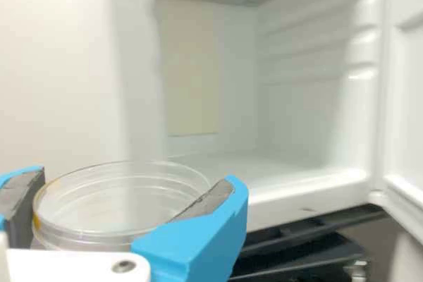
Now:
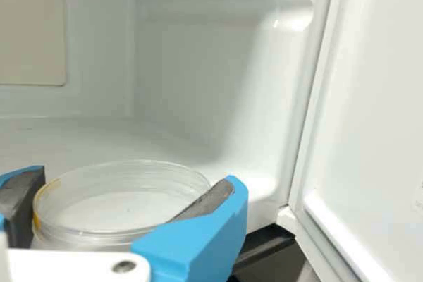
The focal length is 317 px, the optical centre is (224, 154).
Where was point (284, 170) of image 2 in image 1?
[370, 167]
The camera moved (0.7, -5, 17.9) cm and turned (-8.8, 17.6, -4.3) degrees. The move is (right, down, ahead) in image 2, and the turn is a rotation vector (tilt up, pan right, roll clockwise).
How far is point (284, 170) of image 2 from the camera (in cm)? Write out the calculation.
Match in image 1: (370, 167)
Lens distortion: small
Corrected for the turn = (370, 167) rotated by (8.8, -17.6, 4.3) degrees = (264, 125)
Parallax in y = 125 - 170 = -45 px
Pixels from centre = 125 - 154 = -29 px
Depth = (focal length · move down - pixels from centre · move ahead) / parallax = (317 · (-5) - (-29) · 17.9) / (-45) = (-1585 - (-519.1)) / (-45) = -1065.9 / (-45) = 23.7 cm
